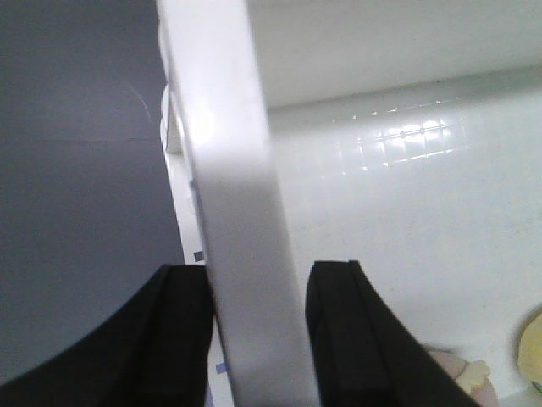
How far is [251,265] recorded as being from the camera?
0.084 meters

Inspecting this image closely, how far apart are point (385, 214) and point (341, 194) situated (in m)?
0.039

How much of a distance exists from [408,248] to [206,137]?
0.919 feet

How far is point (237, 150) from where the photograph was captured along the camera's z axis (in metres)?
0.084

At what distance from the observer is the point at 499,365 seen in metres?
0.343

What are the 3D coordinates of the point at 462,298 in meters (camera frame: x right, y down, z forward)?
(0.159, 0.090, 0.332)

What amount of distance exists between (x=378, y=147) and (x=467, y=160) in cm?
7.7

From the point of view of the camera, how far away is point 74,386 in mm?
63

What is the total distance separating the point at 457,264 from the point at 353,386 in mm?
303

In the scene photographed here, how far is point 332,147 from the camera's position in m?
0.319

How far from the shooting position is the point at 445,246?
1.091 ft

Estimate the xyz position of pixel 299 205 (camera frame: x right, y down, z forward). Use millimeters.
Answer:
(29, 16, 312)

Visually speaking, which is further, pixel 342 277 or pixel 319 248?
pixel 319 248

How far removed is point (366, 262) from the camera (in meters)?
0.320

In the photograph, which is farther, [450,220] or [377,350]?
[450,220]

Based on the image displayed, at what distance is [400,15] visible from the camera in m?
0.157

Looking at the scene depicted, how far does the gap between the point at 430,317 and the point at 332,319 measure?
28.1 cm

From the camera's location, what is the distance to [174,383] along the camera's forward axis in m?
0.072

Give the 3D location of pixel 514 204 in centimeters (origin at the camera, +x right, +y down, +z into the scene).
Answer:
(20.7, 1.6, 34.5)

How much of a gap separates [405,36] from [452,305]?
23.0cm
